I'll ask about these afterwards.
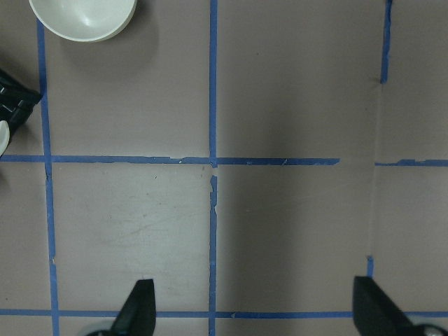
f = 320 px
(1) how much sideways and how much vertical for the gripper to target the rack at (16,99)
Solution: left 305 millimetres, up 123 millimetres
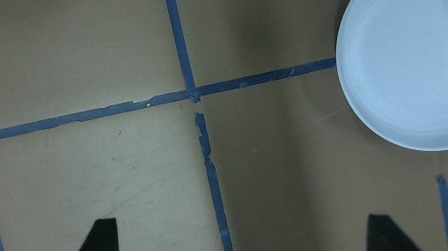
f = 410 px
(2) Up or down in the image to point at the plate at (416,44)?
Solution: up
